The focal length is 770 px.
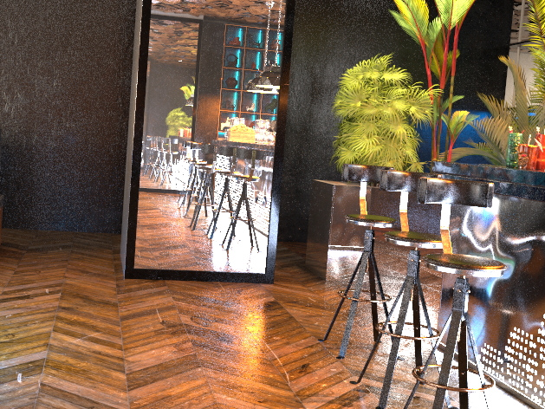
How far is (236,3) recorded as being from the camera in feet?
20.7

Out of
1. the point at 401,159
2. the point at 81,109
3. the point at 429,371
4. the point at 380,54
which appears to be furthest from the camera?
the point at 380,54

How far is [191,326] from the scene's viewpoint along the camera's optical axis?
4.90 m

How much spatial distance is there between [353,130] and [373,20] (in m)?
2.94

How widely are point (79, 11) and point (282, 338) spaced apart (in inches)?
212

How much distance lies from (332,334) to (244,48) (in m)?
2.61

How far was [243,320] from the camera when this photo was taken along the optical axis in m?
5.18

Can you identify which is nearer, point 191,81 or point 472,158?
point 191,81

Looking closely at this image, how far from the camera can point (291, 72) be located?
364 inches

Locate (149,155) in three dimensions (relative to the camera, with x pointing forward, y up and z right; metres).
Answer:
(6.26, 0.40, -1.00)

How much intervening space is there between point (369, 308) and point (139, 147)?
7.31 ft

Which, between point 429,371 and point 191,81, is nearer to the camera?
point 429,371

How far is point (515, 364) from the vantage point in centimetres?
398

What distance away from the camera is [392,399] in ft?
12.4

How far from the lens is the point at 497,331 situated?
4.17m

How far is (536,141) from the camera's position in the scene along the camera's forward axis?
418 centimetres

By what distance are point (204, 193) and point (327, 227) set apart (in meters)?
1.24

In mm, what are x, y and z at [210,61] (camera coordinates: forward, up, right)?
(6298, 1172, -506)

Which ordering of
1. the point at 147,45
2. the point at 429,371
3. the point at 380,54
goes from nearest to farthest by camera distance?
the point at 429,371, the point at 147,45, the point at 380,54

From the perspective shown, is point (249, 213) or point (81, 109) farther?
point (81, 109)

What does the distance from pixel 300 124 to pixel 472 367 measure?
5.34 meters

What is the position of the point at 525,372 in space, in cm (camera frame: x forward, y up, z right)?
(389, -84, 127)

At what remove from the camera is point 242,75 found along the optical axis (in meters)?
6.37
